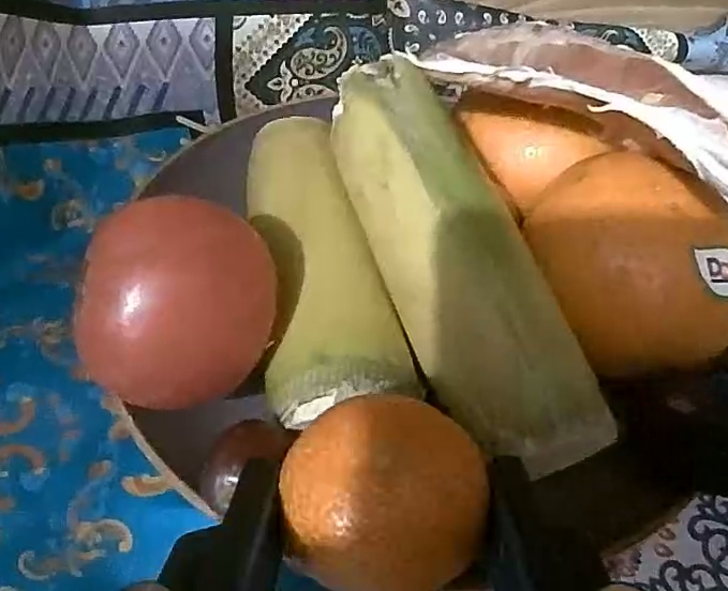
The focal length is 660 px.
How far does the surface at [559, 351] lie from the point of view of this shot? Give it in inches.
5.6 inches
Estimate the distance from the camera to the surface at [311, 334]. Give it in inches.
5.9 inches
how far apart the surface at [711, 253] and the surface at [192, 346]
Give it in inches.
4.8 inches
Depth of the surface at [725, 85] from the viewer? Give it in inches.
13.4 inches
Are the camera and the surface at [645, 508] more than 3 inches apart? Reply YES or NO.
YES
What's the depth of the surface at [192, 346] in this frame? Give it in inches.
5.3 inches
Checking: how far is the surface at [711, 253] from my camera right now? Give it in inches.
5.7 inches
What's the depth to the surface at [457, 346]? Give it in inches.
5.6 inches
